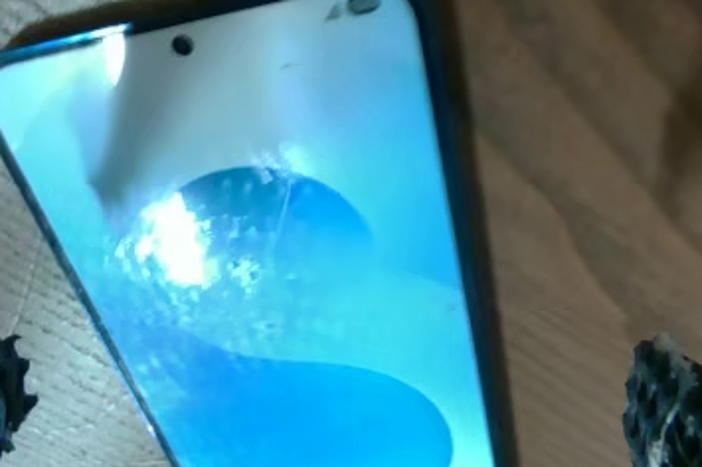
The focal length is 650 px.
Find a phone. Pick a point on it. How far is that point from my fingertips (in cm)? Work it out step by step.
Where the fingertips would meet: at (323, 388), depth ≈ 9.5 cm
Phone: at (220, 137), depth ≈ 10.6 cm
Ahead = object depth - fingertip depth = 10.6 - 9.5 = 1.1 cm
Right of the fingertips ≈ -1.7 cm
Down from the fingertips ≈ -3.8 cm
Total distance = √(ahead² + right² + down²) = √(1.1² + (-1.7)² + (-3.8)²) = 4.3 cm
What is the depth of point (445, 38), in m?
0.107
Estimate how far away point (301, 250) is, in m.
0.117
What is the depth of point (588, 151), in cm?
11.6
